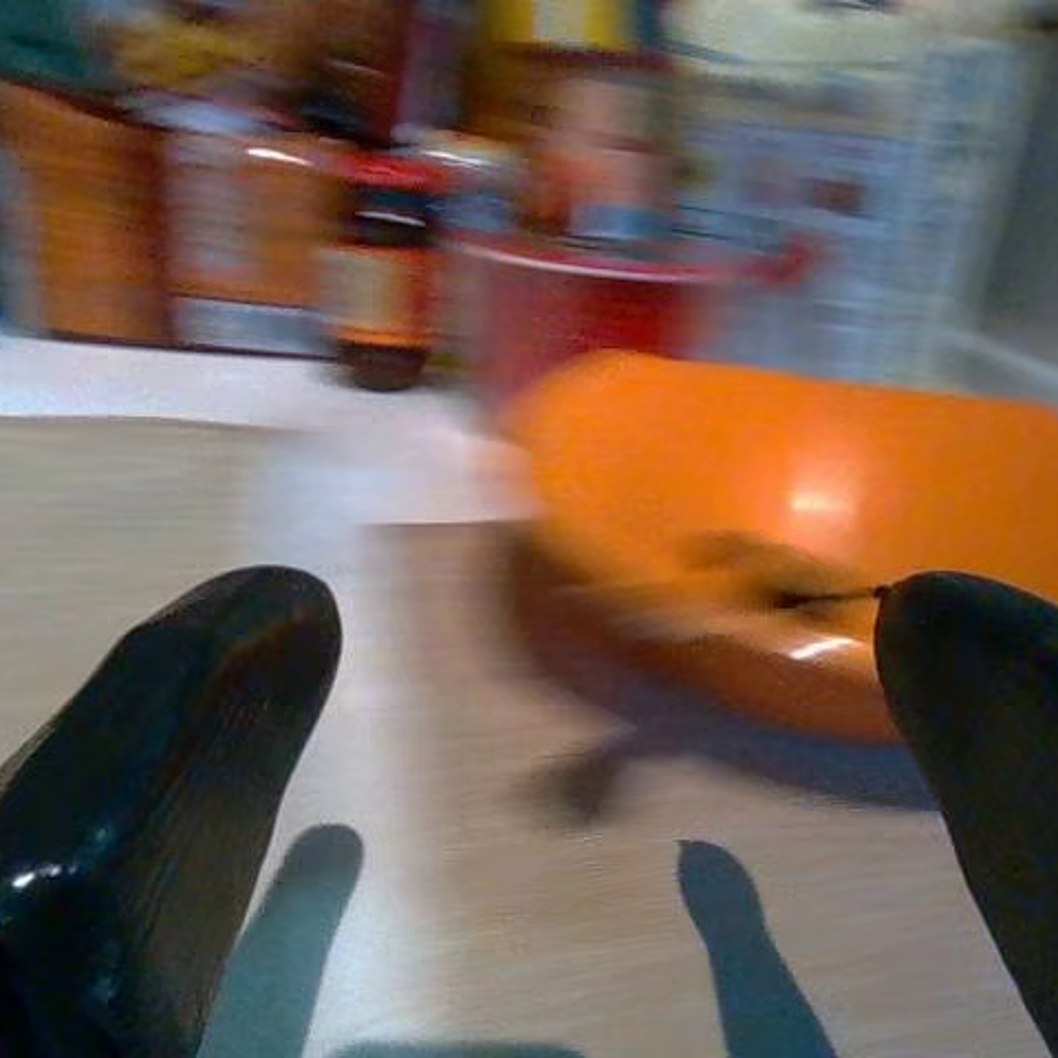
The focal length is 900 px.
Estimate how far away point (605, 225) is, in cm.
41.2
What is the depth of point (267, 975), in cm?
14.8
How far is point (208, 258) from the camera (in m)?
0.474
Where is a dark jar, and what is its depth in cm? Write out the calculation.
Position in the image: (378, 274)
Edge pixels: (372, 389), (387, 158)
Size in the image = √((387 - 372)² + (389 - 158)²) = 231 px
Actual size ≈ 11.5 cm
Depth = focal length · actual size / size in the image = 900 · 11.5 / 231 = 44.8 cm
